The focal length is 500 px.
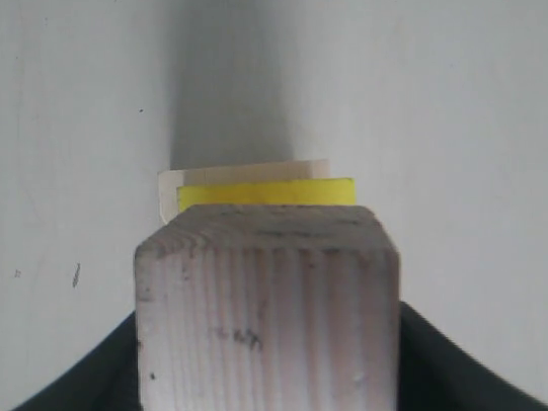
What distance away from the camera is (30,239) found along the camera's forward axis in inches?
11.38

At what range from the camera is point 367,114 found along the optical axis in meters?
0.314

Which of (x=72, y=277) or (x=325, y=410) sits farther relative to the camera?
(x=72, y=277)

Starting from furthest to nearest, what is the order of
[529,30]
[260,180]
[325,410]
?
[529,30] → [260,180] → [325,410]

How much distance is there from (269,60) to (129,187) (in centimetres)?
11.5

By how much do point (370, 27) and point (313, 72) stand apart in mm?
46

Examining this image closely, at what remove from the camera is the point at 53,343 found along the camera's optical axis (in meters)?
0.290

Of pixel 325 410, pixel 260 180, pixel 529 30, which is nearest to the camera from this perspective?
pixel 325 410

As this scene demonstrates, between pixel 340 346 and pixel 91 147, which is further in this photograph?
pixel 91 147

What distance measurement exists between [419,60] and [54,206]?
0.790ft

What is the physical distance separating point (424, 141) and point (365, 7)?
9.2cm

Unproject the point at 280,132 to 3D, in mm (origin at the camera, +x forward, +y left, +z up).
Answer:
(307, -4, 45)

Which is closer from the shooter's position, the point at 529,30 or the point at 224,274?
the point at 224,274

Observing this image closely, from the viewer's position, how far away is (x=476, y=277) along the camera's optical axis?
324 mm

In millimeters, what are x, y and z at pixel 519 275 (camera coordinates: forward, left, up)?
(328, -158, -45)

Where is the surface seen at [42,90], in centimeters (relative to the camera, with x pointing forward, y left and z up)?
(29.0, 13.5, 6.7)

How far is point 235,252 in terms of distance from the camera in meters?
0.081

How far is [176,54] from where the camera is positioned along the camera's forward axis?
11.80 inches

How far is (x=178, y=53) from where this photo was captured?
0.300 m

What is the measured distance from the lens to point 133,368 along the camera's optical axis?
0.285ft

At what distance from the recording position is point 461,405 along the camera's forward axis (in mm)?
71

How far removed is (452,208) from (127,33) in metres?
0.227
